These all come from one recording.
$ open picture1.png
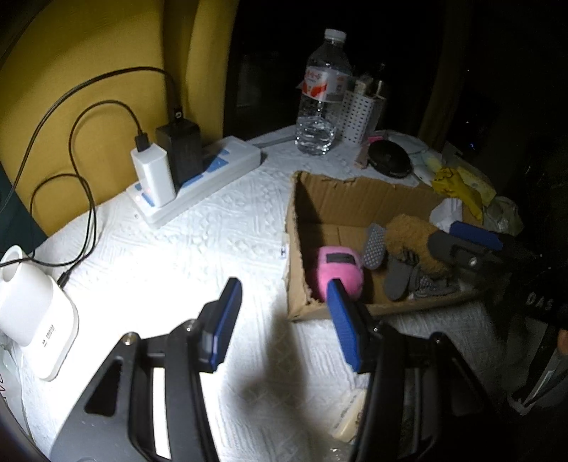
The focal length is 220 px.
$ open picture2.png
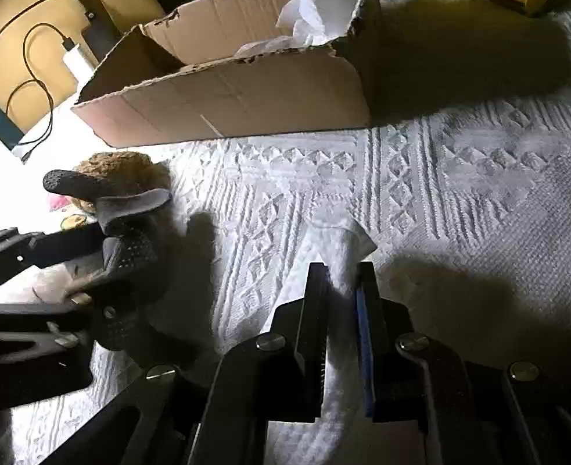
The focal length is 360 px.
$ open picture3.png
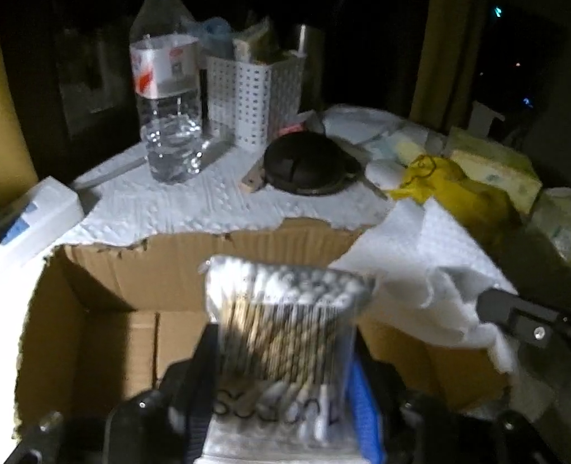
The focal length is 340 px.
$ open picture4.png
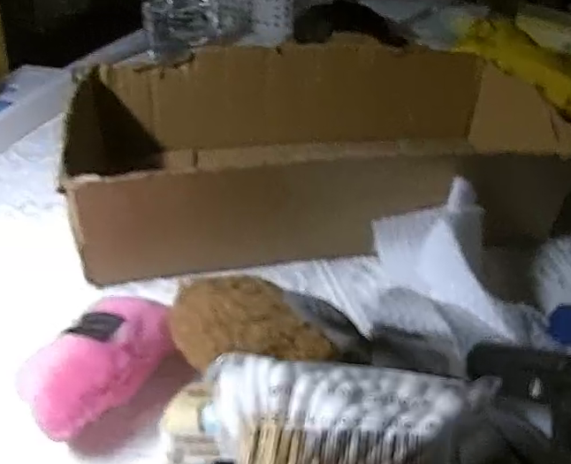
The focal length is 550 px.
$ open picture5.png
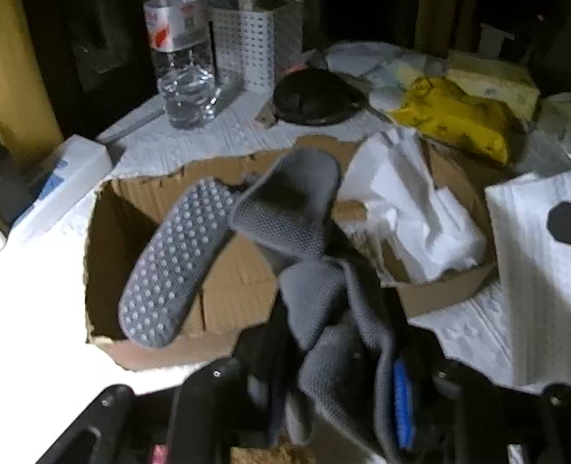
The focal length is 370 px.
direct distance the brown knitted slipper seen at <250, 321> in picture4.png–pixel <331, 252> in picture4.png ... 0.099 m.
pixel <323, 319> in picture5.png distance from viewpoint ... 0.095 m.
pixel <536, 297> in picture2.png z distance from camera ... 0.120 m.
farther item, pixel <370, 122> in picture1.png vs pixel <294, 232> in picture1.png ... Pixel <370, 122> in picture1.png.
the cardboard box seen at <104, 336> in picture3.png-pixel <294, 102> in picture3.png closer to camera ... The cardboard box seen at <104, 336> in picture3.png.
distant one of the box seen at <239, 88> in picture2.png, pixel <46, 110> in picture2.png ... Pixel <46, 110> in picture2.png.
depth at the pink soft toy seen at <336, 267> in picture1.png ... 0.170 m.
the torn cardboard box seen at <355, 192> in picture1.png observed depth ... 0.217 m.
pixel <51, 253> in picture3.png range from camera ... 0.177 m.
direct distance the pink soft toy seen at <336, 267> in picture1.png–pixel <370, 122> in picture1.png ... 0.360 m.
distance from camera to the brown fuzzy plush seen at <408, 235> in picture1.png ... 0.149 m.
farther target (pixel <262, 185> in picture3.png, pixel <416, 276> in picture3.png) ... Pixel <262, 185> in picture3.png.
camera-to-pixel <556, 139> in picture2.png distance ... 0.147 m.
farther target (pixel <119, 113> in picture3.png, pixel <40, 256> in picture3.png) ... Pixel <119, 113> in picture3.png.
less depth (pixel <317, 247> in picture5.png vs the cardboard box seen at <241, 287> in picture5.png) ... Pixel <317, 247> in picture5.png.
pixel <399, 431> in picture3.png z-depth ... 0.069 m.
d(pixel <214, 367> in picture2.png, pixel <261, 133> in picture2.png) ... 0.152 m.
